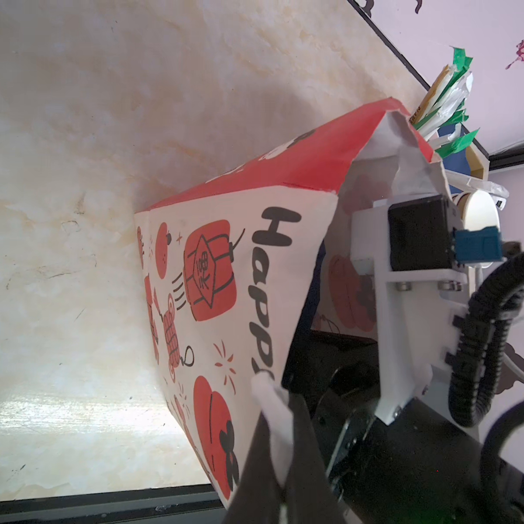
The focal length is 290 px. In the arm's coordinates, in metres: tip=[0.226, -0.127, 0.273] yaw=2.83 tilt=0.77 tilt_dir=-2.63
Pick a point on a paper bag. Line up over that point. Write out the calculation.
Paper bag: pixel (232, 249)
Spot straight below the gripper: (226, 379)
Error right in the picture ≈ -0.005 m (measured in the arm's xy plane; from this camera angle, the point appears right of the landing spot)
Error up in the picture ≈ 0.053 m
Picture right, in the arm's axes = (cos(yaw), sin(yaw)) = (cos(2.83), sin(2.83)) = (-0.952, 0.307)
Picture up, in the arm's axes = (-sin(yaw), cos(yaw)) = (-0.307, -0.952)
Move = error right × picture right + error up × picture up = -0.005 × (-0.952, 0.307) + 0.053 × (-0.307, -0.952) = (-0.012, -0.052) m
Target = tip + move = (0.226, -0.127) + (-0.012, -0.052) = (0.214, -0.179) m
Distance to move = √((-0.012)² + (-0.052)²) = 0.053 m
Lined up before the move (within 0.02 m)? 0.053 ≥ 0.02, so no
